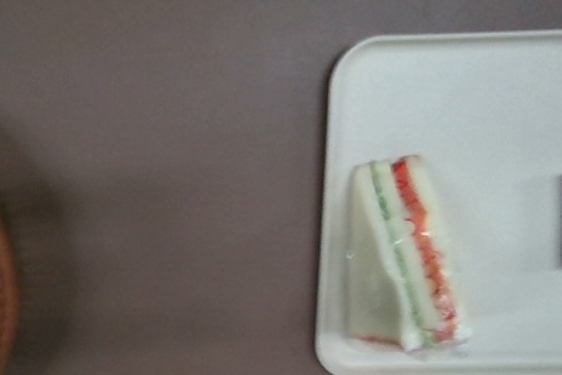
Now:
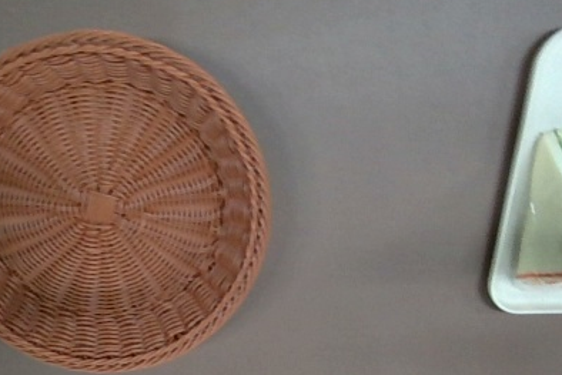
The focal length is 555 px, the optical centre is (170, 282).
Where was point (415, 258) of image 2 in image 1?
[227, 315]
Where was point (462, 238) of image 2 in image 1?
[280, 291]
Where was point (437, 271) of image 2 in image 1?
[255, 329]
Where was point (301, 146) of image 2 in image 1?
[71, 189]
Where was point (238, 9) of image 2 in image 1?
out of view
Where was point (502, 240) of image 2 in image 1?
[326, 292]
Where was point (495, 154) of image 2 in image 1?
[305, 192]
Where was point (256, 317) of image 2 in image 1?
out of view
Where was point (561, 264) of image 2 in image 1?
[379, 325]
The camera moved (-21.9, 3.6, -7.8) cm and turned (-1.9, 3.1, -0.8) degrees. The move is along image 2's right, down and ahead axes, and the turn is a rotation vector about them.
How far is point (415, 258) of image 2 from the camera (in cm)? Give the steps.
Same point in image 1: (227, 315)
Lens distortion: small
Without the rotation = (227, 315) rotated by (1.9, -3.1, 0.8) degrees = (196, 297)
Shift in x = 196 - 415 = -219 px
Pixels from centre = 196 - 170 = 26 px
Depth = (focal length * move right - pixels from centre * move ahead) / shift = (555 * (-21.9) - 26 * (-7.8)) / (-219) = (-12154.5 - (-202.8)) / (-219) = -11951.7 / (-219) = 54.6 cm
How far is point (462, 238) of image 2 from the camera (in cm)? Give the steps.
Same point in image 1: (280, 291)
Lens distortion: small
Without the rotation = (280, 291) rotated by (1.9, -3.1, 0.8) degrees = (249, 274)
Shift in x = 249 - 462 = -213 px
Pixels from centre = 249 - 170 = 79 px
Depth = (focal length * move right - pixels from centre * move ahead) / shift = (555 * (-21.9) - 79 * (-7.8)) / (-213) = (-12154.5 - (-616.2)) / (-213) = -11538.3 / (-213) = 54.2 cm
